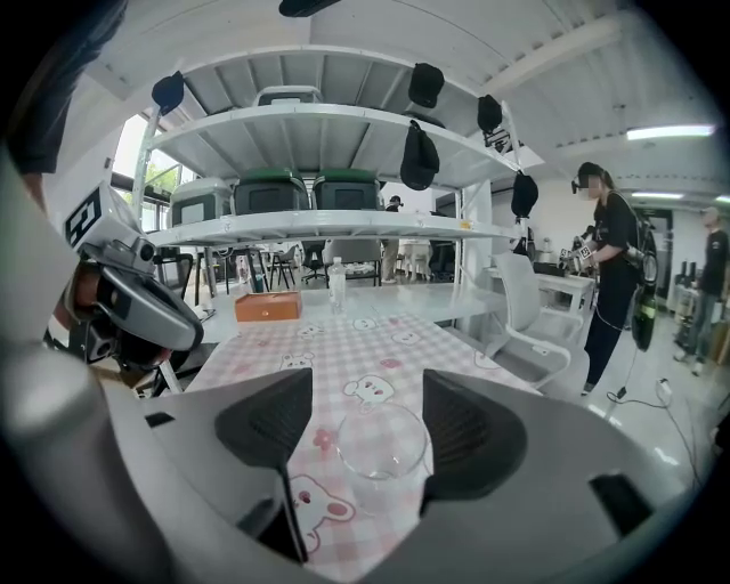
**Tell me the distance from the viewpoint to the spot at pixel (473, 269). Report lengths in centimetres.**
134.3 centimetres

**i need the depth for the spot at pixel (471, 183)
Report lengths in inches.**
43.2 inches

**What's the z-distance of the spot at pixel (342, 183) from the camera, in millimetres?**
657 millimetres

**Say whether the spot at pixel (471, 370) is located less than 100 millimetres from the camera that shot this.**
No

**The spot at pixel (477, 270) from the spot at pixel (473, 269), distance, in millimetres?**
31 millimetres

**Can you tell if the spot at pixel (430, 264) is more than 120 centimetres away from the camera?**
Yes

